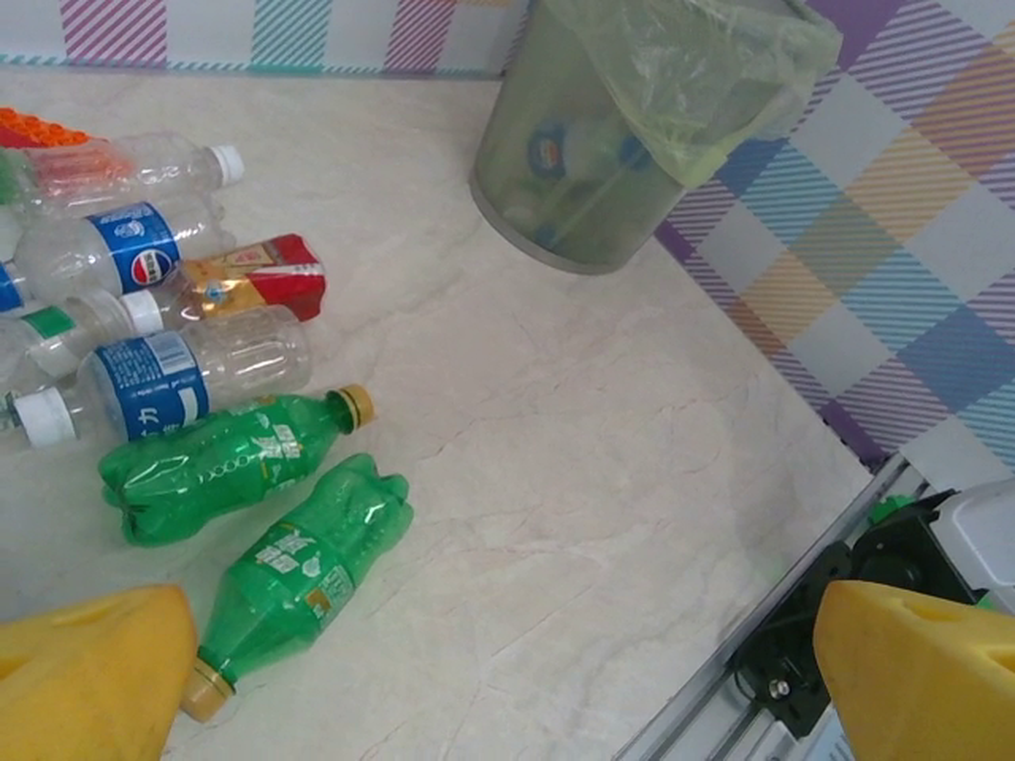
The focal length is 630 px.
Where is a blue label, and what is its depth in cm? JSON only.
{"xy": [153, 371], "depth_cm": 35.0}
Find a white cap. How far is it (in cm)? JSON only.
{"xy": [48, 424], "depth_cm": 33.1}
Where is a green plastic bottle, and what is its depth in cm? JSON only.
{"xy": [302, 571], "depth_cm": 32.0}
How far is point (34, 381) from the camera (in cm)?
34.2
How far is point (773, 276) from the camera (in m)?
0.783
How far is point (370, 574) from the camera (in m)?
0.396
